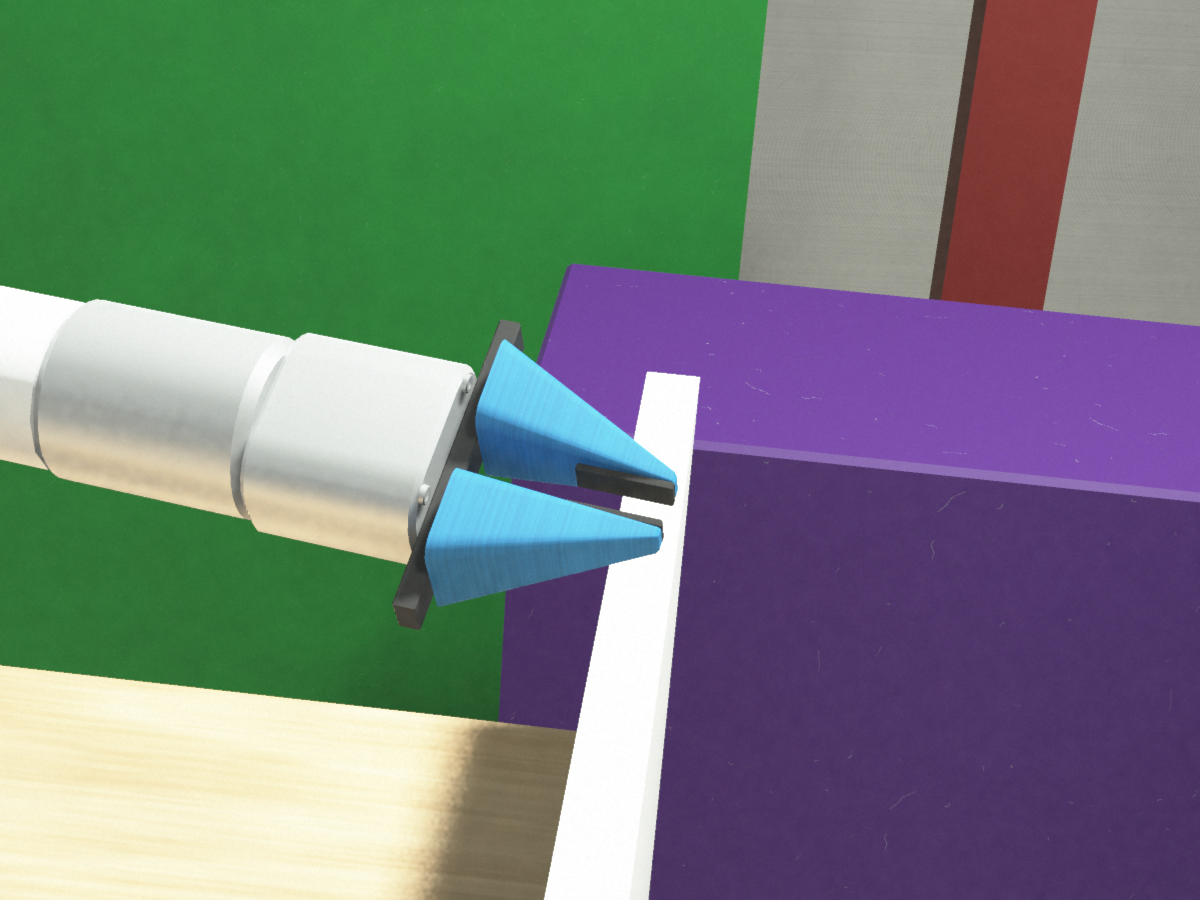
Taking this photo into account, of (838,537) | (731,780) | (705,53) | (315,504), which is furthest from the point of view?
(705,53)

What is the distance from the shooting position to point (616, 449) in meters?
0.51

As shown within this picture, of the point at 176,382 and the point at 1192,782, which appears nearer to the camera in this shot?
the point at 176,382

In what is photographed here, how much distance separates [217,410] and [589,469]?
0.308 feet

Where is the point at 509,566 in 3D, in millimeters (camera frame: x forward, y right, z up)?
(498, -22, -29)

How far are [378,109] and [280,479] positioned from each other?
102.6 centimetres

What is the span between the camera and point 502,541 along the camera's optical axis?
491 mm

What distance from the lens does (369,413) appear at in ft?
1.66

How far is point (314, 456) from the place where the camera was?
50.0 cm

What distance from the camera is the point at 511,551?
492 mm

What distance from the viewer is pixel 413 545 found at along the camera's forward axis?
19.77 inches

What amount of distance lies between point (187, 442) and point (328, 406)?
3.6cm

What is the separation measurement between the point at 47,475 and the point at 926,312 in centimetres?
74.9

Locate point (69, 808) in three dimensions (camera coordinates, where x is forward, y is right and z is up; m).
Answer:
(0.758, -0.198, -0.134)

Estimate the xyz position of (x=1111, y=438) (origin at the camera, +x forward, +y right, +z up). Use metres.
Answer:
(1.171, 0.296, 0.007)

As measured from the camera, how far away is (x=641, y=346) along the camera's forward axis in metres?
1.25

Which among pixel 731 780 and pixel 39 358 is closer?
pixel 39 358

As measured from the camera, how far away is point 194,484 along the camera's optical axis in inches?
20.16

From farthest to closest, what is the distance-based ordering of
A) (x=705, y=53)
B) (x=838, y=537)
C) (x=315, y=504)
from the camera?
(x=705, y=53) → (x=838, y=537) → (x=315, y=504)

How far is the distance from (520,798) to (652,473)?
0.31 metres

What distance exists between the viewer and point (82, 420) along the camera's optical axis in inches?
20.16

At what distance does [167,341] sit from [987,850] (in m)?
0.84

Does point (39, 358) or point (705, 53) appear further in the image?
point (705, 53)
